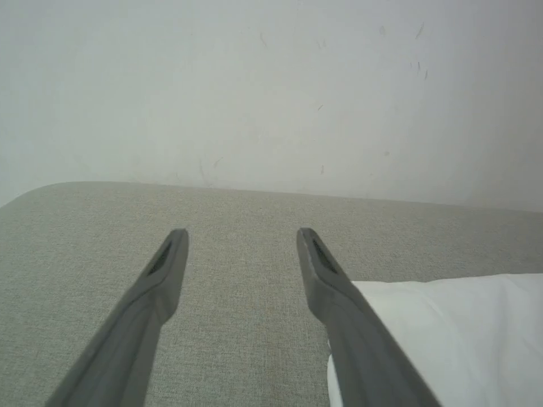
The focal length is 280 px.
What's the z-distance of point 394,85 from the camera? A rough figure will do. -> 52 cm
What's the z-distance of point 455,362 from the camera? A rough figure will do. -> 23 cm
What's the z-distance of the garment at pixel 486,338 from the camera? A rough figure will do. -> 25 cm
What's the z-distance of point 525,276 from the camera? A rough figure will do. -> 32 cm
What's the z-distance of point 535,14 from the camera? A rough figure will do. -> 45 cm
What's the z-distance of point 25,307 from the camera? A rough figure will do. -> 23 cm
